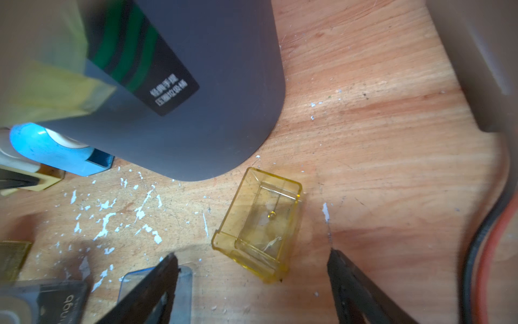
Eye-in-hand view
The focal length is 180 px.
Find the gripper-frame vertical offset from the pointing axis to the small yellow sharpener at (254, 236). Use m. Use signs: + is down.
0.032

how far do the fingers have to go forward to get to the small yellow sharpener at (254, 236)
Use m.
0.043

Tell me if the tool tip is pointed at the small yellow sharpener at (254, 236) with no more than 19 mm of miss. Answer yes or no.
No.

